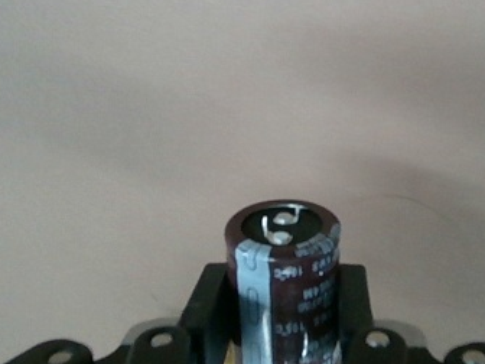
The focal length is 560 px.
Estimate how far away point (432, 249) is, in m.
0.275
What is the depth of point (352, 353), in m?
0.114
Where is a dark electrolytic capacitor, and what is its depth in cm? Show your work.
Position in the image: (285, 301)
Opposite edges: (238, 302), (337, 302)
Size in pixels = 337 - 238 = 99 px
True size ≈ 2.5 cm
Depth = focal length × true size / size in pixels = 560 × 2.5 / 99 = 14.1 cm
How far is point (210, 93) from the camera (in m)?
0.273
